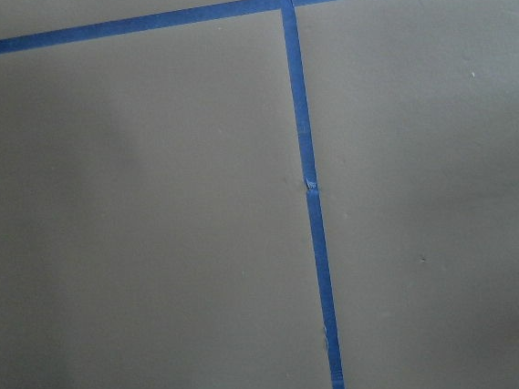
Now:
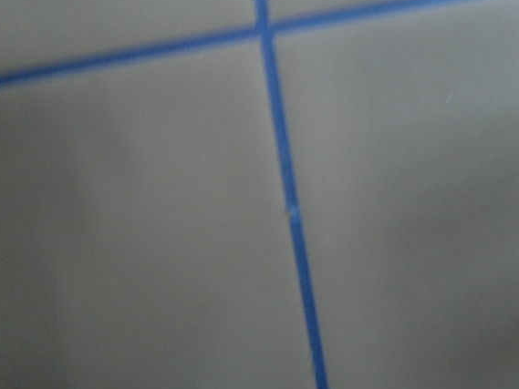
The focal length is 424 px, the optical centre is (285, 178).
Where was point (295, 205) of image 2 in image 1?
[312, 179]
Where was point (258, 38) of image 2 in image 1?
[279, 11]
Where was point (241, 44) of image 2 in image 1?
[262, 16]
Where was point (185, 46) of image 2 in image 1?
[206, 18]
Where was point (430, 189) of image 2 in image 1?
[448, 166]
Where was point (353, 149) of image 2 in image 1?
[372, 125]
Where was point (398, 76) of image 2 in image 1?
[420, 50]
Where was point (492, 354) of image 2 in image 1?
[506, 333]
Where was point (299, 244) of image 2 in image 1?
[316, 219]
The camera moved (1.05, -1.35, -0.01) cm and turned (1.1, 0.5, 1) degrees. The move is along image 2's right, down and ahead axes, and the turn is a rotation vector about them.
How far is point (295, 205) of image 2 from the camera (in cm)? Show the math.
Same point in image 1: (312, 179)
Lens distortion: small
With the camera's turn undone = (312, 179) rotated by (-1.1, -0.5, -1) degrees = (308, 187)
Shift in y = 187 − 205 = -18 px
Pixels from centre = 187 − 178 = 9 px
Depth = (focal length × move down − pixels from centre × move ahead) ÷ shift = (424 × (-1.35) − 9 × (-0.01)) ÷ (-18) = (-572.4 − (-0.09)) ÷ (-18) = -572.31 ÷ (-18) = 31.8 cm
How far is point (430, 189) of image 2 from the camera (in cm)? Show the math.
Same point in image 1: (448, 166)
Lens distortion: small
With the camera's turn undone = (448, 166) rotated by (-1.1, -0.5, -1) degrees = (444, 171)
Shift in y = 171 − 189 = -18 px
Pixels from centre = 171 − 178 = -7 px
Depth = (focal length × move down − pixels from centre × move ahead) ÷ shift = (424 × (-1.35) − (-7) × (-0.01)) ÷ (-18) = (-572.4 − 0.07) ÷ (-18) = -572.47 ÷ (-18) = 31.8 cm
